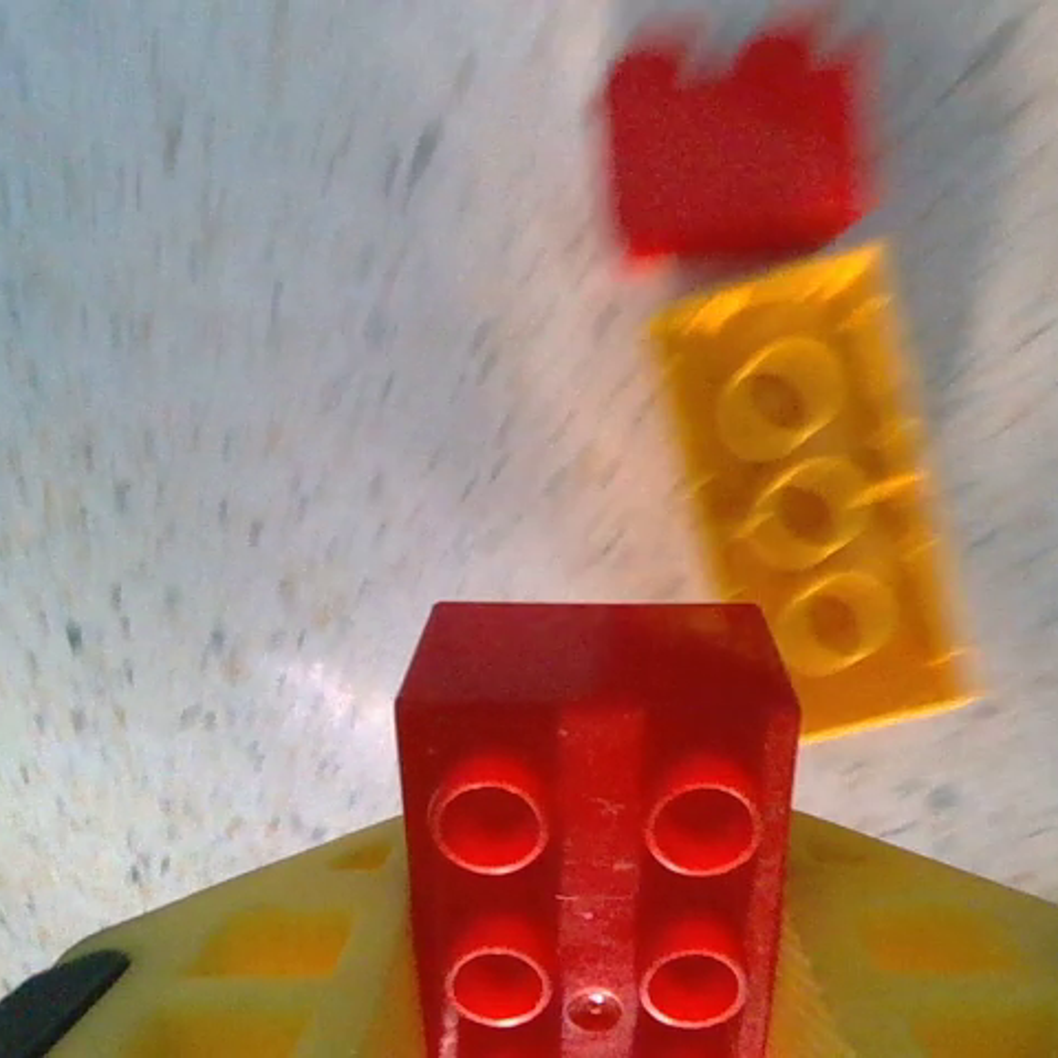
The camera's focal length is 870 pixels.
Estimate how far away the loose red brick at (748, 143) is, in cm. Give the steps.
Actual size ≈ 2.9 cm
Opposite edges: (610, 157), (862, 132)
Size in pixels = √((862 − 610)² + (157 − 132)²) = 253 px
Depth = focal length × actual size ÷ size in pixels = 870 × 2.9 ÷ 253 = 10.0 cm
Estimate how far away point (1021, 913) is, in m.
0.068
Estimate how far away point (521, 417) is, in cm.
14.0
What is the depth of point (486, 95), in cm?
13.0
